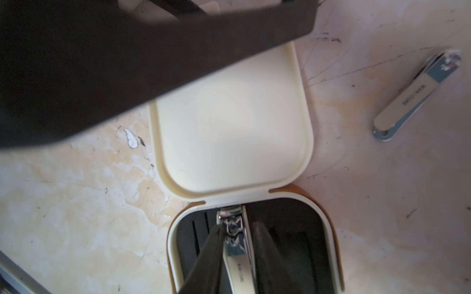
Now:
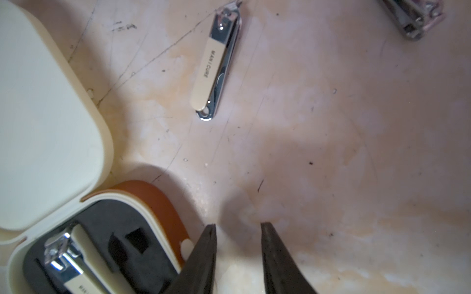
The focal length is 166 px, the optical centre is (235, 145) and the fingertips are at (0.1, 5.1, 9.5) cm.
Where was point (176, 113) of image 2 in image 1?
[352, 125]
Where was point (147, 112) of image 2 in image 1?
[324, 116]
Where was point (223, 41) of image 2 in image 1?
[438, 80]
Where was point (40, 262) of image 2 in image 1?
[195, 224]
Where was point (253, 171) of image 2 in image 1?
[408, 198]
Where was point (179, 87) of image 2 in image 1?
[362, 103]
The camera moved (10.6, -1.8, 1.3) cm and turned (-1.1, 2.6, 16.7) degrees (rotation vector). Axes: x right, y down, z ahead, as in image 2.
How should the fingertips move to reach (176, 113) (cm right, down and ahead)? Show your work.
In image 1: (352, 125)
Lens distortion: small
Corrected for the turn = (352, 125) rotated by (1.1, -2.6, -16.7) degrees = (331, 91)
Disparity in x = 331 - 176 = 155 px
Pixels from centre = 331 - 235 = 96 px
Depth = (focal length * move right - pixels from centre * move ahead) / disparity = (166 * 10.6 - 96 * 1.3) / 155 = (1759.6 - 124.8) / 155 = 1634.8 / 155 = 10.5 cm
Right of the camera = (x - centre x) * depth / focal length = (176 - 235) * 10.5 / 166 = -3.7 cm
Down from the camera = (y - centre y) * depth / focal length = (113 - 145) * 10.5 / 166 = -2.0 cm
Offset = (right, down, depth) - fingertips = (-3.7, -2.0, 10.5) - (0.1, 5.1, 9.5) = (-3.8, -7.1, 1.0) cm
Is that point where the fingertips would close? no
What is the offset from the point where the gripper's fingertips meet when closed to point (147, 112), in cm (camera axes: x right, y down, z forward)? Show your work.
In image 1: (324, 116)
Lens distortion: small
Corrected for the turn = (324, 116) rotated by (1.1, -2.6, -16.7) degrees = (303, 90)
Disparity in x = 303 - 147 = 156 px
Pixels from centre = 303 - 235 = 68 px
Depth = (focal length * move right - pixels from centre * move ahead) / disparity = (166 * 10.6 - 68 * 1.3) / 156 = (1759.6 - 88.4) / 156 = 1671.2 / 156 = 10.7 cm
Right of the camera = (x - centre x) * depth / focal length = (147 - 235) * 10.7 / 166 = -5.7 cm
Down from the camera = (y - centre y) * depth / focal length = (112 - 145) * 10.7 / 166 = -2.1 cm
Offset = (right, down, depth) - fingertips = (-5.7, -2.1, 10.7) - (0.1, 5.1, 9.5) = (-5.8, -7.2, 1.2) cm
Is that point where the fingertips would close? no
